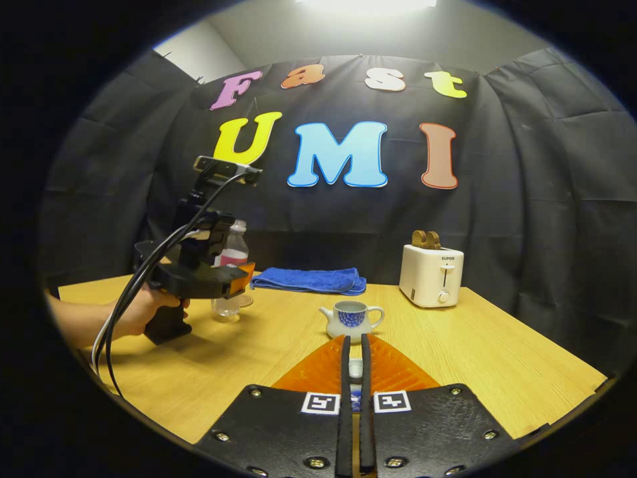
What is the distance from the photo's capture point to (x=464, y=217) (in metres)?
0.626

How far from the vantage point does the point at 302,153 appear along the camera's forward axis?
2.379ft

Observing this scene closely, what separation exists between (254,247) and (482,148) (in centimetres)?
102.6

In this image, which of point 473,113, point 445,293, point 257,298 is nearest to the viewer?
point 445,293

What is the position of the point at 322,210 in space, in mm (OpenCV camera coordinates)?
(11, -112, 722)

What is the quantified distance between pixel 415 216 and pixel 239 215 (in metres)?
0.656

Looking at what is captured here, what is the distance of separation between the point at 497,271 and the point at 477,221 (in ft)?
0.740

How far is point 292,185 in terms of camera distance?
736 mm

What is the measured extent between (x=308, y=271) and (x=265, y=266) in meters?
0.175

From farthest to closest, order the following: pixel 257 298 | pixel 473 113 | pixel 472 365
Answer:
pixel 473 113 > pixel 257 298 > pixel 472 365

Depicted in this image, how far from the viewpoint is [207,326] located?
34.1cm

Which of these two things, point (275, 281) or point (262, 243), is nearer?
point (275, 281)

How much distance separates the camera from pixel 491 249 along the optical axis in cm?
55.9

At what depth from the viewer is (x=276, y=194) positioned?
0.751 m

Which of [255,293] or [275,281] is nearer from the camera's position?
[255,293]

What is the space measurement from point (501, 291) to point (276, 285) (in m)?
0.763

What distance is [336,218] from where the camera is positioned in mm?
714

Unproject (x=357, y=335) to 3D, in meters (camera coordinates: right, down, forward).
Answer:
(0.060, 0.181, 0.311)

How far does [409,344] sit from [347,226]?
0.490 metres

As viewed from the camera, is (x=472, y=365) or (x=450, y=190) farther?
(x=450, y=190)

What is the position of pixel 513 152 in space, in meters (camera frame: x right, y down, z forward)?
(0.714, -0.394, 0.473)

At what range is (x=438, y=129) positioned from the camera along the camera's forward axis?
623 mm

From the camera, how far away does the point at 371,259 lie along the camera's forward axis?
0.701 m
